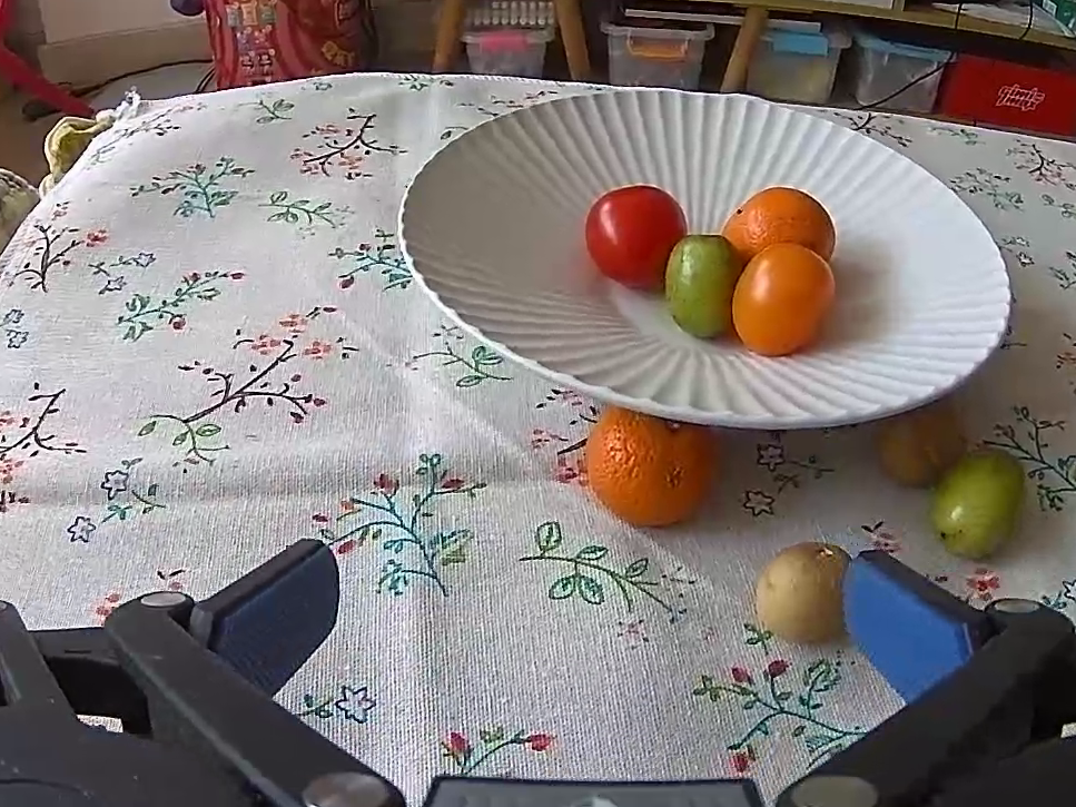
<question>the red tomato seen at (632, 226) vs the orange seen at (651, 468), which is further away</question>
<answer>the red tomato</answer>
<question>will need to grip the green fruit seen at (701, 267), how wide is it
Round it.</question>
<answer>approximately 1 inch</answer>
